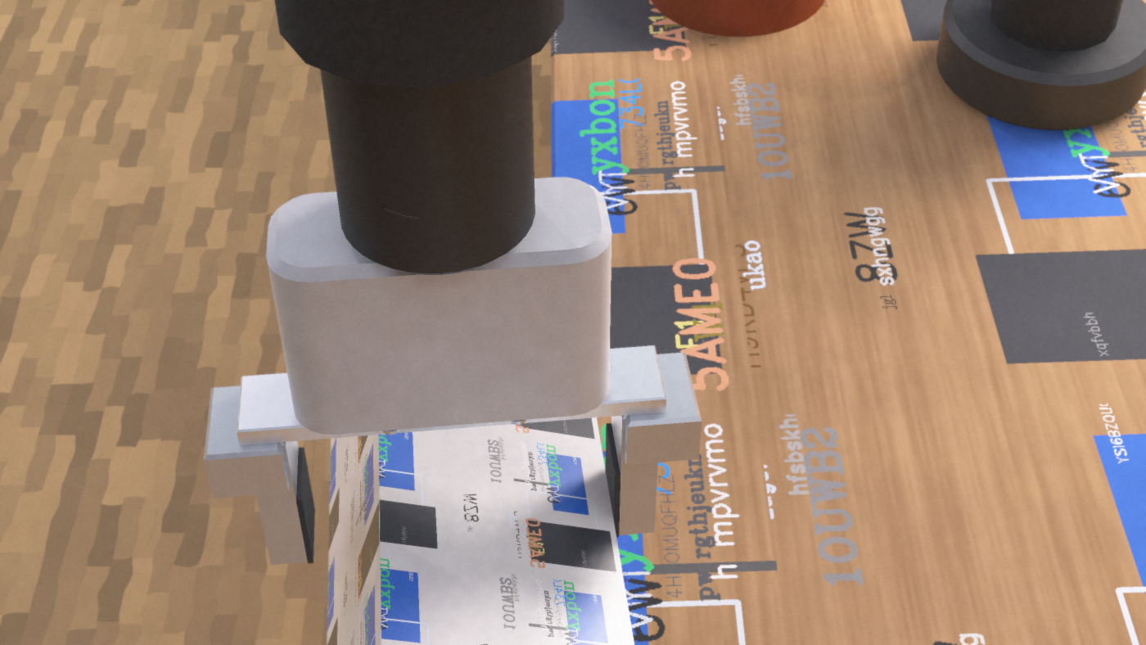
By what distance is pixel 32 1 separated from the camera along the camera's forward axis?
6.706 feet

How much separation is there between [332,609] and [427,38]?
220 millimetres

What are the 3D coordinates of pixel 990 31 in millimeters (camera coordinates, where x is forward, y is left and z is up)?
(765, -213, 148)

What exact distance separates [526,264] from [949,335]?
35.1cm

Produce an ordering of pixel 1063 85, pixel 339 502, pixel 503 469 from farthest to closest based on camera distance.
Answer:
pixel 1063 85
pixel 339 502
pixel 503 469

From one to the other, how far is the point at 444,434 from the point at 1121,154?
44.9 cm

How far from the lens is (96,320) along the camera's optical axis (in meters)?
1.610

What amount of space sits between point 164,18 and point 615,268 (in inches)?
57.77

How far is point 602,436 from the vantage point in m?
0.633

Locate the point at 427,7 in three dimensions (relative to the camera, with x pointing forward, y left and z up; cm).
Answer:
(30.0, 2.9, 6.3)

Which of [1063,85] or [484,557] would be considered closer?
[484,557]

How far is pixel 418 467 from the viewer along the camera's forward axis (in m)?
0.434

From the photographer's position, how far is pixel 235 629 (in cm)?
133.2

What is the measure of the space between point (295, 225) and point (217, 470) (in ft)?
0.251

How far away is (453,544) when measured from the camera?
41.6 centimetres

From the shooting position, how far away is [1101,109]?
0.752 metres

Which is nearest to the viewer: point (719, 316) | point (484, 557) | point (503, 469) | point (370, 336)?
point (370, 336)

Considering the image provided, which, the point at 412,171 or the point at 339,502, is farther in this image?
the point at 339,502

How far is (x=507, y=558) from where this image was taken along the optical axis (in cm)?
41.9

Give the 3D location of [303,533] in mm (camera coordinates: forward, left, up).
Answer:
(431, 78, -61)

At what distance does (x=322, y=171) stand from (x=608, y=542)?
4.561ft

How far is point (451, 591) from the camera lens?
40.3 cm
